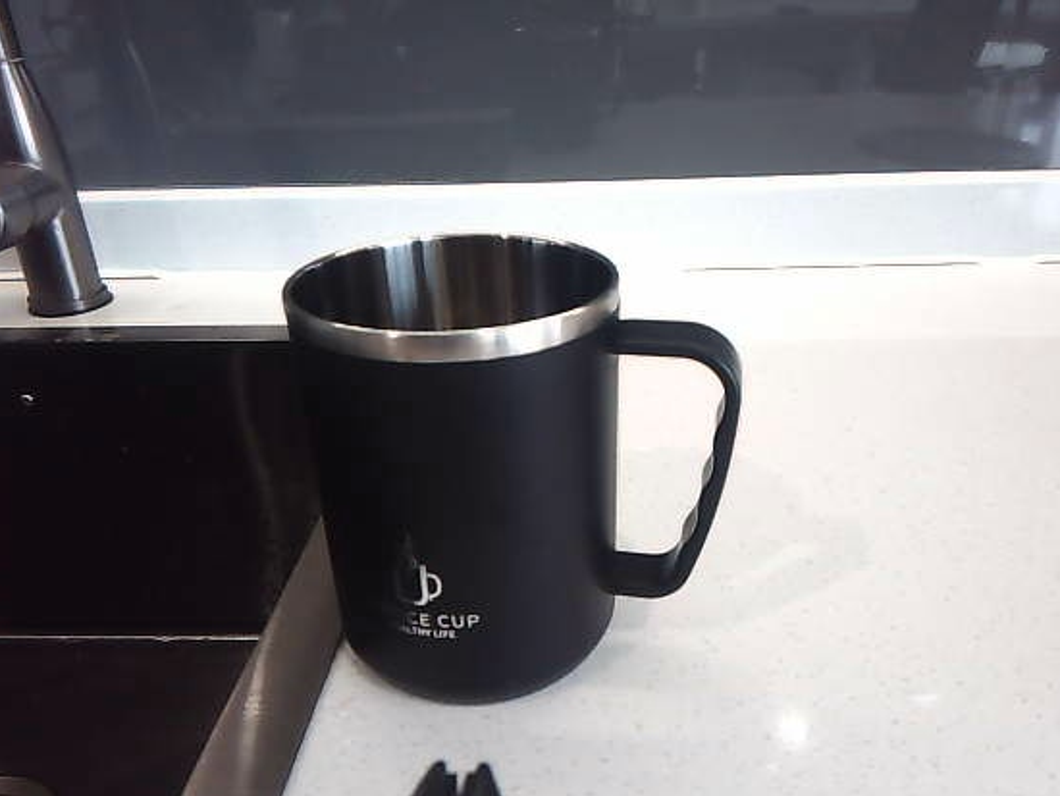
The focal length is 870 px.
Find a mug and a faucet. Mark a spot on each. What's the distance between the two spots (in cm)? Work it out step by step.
Mug: pixel (455, 355), depth ≈ 18.5 cm
Faucet: pixel (16, 201), depth ≈ 47.7 cm
Offset in the image plane ≈ 29.3 cm
Depth offset = 47.7 - 18.5 = 29.2 cm
Straight-line distance = √(offset in the image plane² + depth offset²) = √(29.3² + 29.2²) = 41.4 cm
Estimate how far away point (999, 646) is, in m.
0.257
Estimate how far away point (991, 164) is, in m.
0.575
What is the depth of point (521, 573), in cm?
21.7
